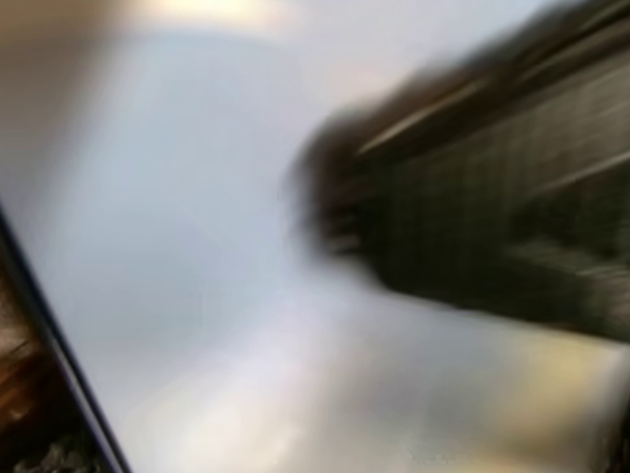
[request] is it lined up with the phone located at <299, 399> within 0.03 meters or not
[reply] Yep.
